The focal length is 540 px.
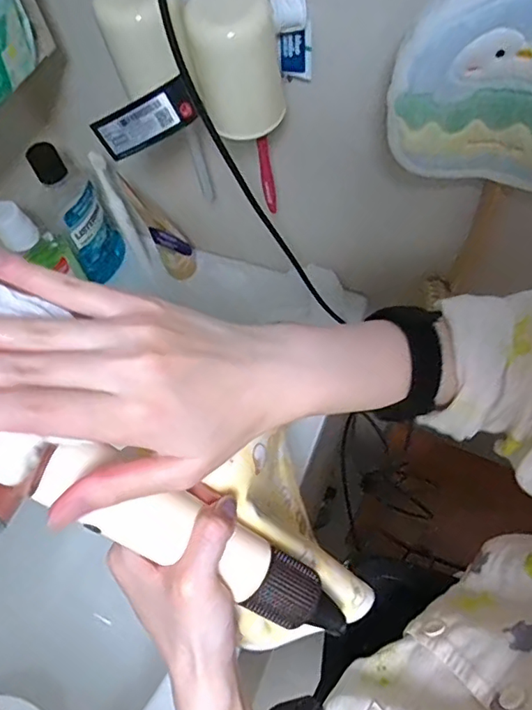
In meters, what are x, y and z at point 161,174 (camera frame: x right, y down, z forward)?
(-0.141, -0.245, 0.769)

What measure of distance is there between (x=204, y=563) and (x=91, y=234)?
0.666 m

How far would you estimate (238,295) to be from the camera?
2.821 feet

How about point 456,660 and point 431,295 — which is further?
point 431,295

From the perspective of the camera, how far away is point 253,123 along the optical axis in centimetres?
49.3

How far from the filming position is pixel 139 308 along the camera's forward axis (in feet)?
0.758

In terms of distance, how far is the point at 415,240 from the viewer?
2.246 feet

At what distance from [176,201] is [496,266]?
459mm

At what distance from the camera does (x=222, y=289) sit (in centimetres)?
87.3

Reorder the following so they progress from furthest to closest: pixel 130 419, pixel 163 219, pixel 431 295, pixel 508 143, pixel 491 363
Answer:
pixel 163 219
pixel 431 295
pixel 508 143
pixel 491 363
pixel 130 419

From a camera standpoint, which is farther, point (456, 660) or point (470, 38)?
point (470, 38)

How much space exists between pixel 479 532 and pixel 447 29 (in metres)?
0.666

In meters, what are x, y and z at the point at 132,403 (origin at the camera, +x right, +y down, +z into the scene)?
(-0.050, 0.019, 0.207)

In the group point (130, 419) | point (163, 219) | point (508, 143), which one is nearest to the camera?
point (130, 419)

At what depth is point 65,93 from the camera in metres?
0.701

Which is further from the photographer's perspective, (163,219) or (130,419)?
(163,219)

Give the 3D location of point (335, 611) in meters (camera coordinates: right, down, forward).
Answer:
(0.045, 0.163, 0.325)

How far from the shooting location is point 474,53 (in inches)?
16.00

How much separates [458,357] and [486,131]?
279 mm

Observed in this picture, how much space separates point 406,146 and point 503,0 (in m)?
0.124

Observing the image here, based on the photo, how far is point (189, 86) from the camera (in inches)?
18.56

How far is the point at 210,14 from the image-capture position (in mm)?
428

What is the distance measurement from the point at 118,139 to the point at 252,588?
394 millimetres
